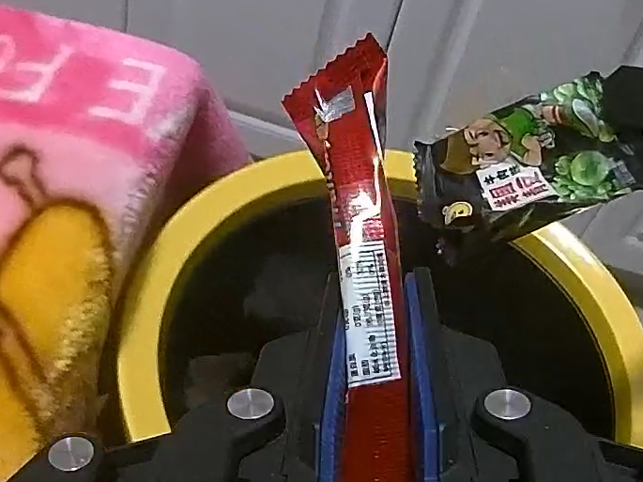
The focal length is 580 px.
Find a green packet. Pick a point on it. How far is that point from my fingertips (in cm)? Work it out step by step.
Where the fingertips would meet: pixel (370, 308), depth: about 13.1 cm
Green packet: pixel (546, 156), depth: about 17.7 cm
Forward = object depth - fingertip depth = 17.7 - 13.1 = 4.6 cm
Right of the fingertips: about 5.5 cm
Down from the fingertips: about -3.5 cm
Distance = sqrt(forward^2 + right^2 + down^2) = sqrt(4.6^2 + 5.5^2 + (-3.5)^2) = 8.0 cm
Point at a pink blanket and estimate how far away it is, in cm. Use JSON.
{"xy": [20, 151], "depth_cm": 21.8}
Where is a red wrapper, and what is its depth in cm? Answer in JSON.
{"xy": [332, 109], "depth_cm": 13.1}
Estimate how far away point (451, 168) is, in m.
0.19
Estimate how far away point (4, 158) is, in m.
0.21
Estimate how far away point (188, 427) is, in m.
0.07
